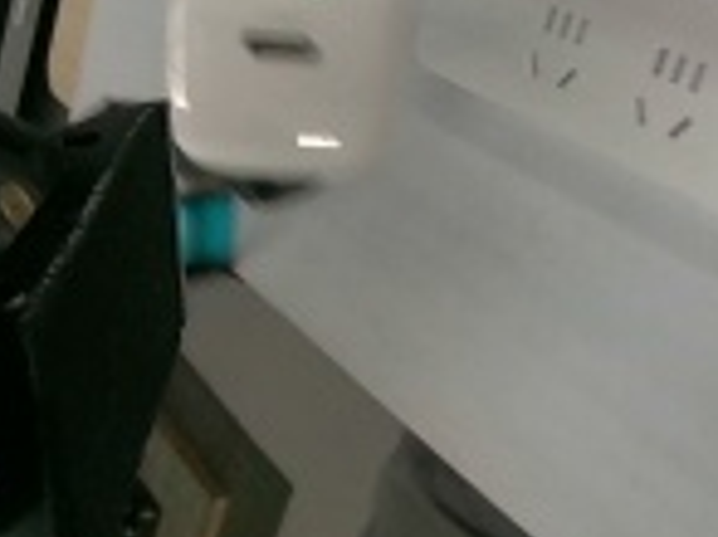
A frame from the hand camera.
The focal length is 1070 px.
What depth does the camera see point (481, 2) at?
33 centimetres

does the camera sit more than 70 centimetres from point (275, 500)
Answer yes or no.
yes

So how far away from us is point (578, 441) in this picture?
34 centimetres

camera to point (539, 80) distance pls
31 centimetres

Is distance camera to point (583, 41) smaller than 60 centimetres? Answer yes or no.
yes

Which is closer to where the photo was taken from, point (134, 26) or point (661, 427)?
point (661, 427)

